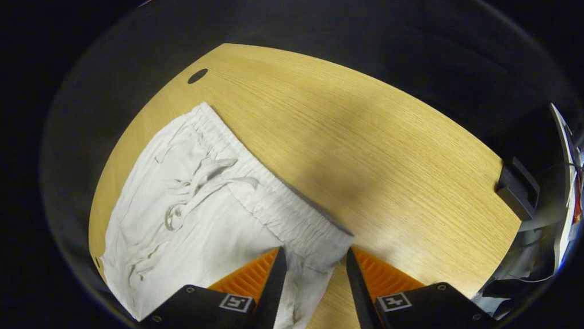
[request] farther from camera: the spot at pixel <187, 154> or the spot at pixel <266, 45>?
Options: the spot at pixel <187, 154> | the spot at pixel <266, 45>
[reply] the spot at pixel <266, 45>
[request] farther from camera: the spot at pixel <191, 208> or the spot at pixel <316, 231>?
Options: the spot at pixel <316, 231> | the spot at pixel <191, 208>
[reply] the spot at pixel <191, 208>
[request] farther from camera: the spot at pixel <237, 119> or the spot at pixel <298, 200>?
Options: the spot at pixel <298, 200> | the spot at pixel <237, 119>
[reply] the spot at pixel <237, 119>
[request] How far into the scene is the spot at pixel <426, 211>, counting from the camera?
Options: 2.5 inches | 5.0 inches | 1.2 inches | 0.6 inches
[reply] 5.0 inches
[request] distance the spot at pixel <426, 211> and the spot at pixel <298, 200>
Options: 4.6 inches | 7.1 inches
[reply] 4.6 inches
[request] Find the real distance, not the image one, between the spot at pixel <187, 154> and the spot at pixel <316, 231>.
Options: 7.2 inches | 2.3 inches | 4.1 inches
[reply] 7.2 inches
